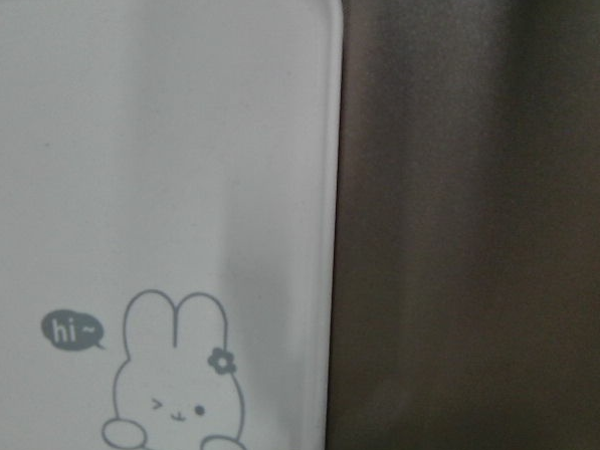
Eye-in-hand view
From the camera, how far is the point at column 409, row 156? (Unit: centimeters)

About 14.9 centimeters.

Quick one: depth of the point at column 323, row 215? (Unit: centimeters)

About 15.6 centimeters.

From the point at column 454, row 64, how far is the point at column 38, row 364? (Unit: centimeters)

About 19.1 centimeters.

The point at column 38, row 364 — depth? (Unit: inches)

About 7.3 inches.

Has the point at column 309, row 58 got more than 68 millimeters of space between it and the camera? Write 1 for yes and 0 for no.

1

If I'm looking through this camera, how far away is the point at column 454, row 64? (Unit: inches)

About 5.7 inches.

